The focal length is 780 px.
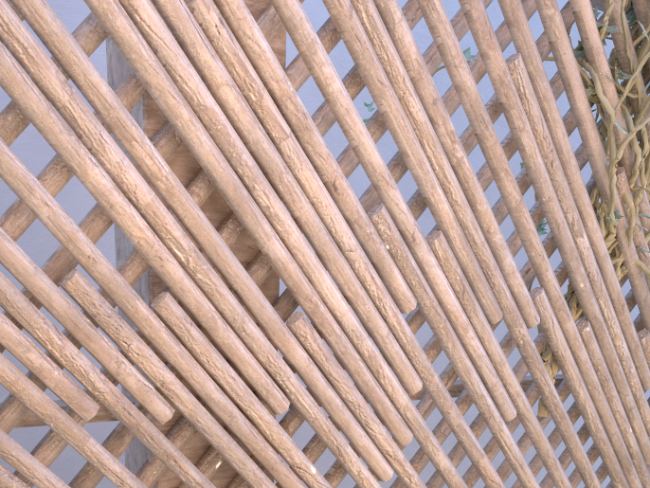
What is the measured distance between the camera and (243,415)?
4.31 ft

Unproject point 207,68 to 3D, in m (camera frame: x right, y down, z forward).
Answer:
(-0.16, -0.22, 1.29)

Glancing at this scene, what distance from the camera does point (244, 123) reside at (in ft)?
4.34

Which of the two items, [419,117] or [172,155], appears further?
[419,117]

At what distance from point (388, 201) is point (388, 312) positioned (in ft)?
0.59

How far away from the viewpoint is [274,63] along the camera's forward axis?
1.35m

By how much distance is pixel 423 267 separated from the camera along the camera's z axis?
1.56m

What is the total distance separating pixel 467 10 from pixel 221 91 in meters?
0.51

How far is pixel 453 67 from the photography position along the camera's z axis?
1580 mm

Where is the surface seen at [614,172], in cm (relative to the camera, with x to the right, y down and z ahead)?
(58, -12, 180)

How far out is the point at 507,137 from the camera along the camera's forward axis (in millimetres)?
1770

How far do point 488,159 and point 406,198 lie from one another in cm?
170

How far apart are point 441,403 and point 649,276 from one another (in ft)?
2.14

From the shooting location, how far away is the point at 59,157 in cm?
121

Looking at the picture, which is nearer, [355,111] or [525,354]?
[355,111]

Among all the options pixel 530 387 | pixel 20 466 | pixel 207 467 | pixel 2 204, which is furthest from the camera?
pixel 2 204

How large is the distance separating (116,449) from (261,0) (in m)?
0.71

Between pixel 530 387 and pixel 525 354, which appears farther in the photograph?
pixel 530 387

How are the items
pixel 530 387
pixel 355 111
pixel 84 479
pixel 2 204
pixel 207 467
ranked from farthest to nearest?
pixel 2 204 → pixel 530 387 → pixel 355 111 → pixel 207 467 → pixel 84 479

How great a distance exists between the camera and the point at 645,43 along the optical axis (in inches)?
73.7

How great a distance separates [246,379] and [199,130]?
36 centimetres

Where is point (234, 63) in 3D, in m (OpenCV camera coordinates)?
(-0.13, -0.23, 1.31)

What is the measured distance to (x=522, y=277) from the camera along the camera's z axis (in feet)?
5.93
